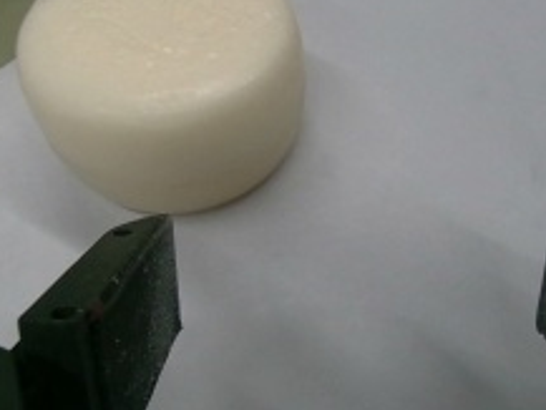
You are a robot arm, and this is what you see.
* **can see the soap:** 1
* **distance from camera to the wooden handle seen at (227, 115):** No wooden handle in view
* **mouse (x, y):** Not in the image
